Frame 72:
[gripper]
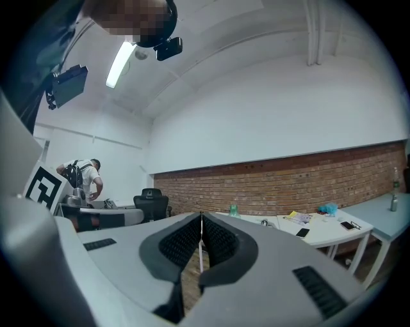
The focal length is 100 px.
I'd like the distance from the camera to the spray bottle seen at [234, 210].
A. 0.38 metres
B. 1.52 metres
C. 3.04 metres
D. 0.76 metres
D
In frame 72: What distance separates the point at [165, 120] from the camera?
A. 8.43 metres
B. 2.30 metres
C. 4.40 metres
B
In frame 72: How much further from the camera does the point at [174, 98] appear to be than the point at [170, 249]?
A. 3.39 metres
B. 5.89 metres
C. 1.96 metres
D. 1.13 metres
C
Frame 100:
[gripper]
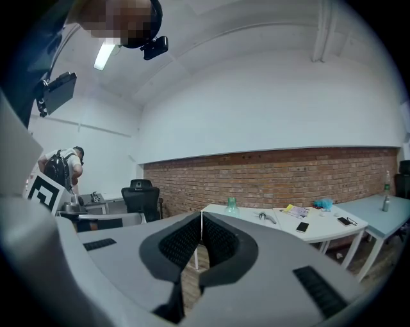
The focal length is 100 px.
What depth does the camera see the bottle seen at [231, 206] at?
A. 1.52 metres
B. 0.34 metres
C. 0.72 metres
C
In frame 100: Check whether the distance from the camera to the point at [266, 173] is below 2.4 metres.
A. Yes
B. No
A
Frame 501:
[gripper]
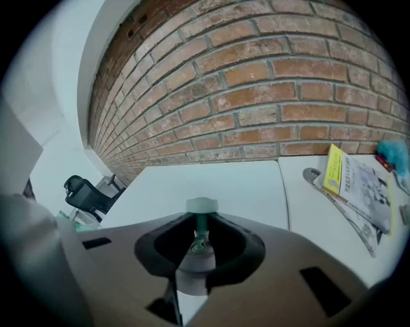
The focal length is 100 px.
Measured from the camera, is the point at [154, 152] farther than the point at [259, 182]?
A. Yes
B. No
A
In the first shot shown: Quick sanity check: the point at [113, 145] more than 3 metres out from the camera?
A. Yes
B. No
B
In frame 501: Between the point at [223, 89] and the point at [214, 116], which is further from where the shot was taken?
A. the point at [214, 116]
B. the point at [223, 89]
A
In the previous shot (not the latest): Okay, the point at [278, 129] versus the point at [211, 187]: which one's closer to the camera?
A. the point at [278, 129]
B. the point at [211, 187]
A
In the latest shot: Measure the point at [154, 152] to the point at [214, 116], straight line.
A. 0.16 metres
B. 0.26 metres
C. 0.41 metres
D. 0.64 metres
C
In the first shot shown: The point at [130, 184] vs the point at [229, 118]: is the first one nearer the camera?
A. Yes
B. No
B
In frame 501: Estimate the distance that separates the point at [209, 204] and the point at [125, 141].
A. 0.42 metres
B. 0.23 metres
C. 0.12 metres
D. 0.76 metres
D
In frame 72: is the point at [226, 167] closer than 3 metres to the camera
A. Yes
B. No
A
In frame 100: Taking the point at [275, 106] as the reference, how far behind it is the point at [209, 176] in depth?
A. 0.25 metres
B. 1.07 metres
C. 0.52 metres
C
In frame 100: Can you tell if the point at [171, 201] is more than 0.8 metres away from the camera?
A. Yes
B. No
A
